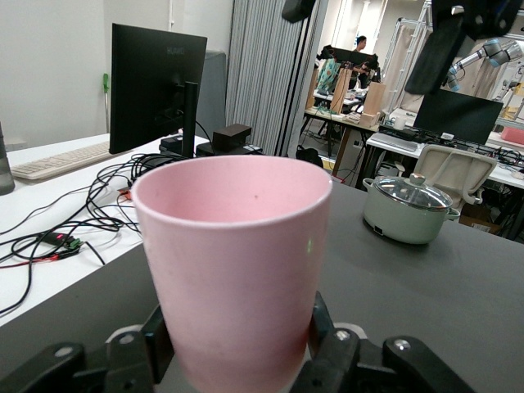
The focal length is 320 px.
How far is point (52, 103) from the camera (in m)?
2.147
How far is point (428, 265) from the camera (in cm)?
89.0
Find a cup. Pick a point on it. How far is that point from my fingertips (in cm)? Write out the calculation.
Where the fingertips would meet: at (244, 319), depth ≈ 16.4 cm
Cup: at (232, 271), depth ≈ 8.8 cm
Forward = object depth - fingertip depth = 8.8 - 16.4 = -7.6 cm
Right of the fingertips ≈ 0.2 cm
Down from the fingertips ≈ -4.2 cm
Total distance = √(forward² + right² + down²) = √((-7.6)² + 0.2² + (-4.2)²) = 8.7 cm
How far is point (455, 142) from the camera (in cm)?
233.2
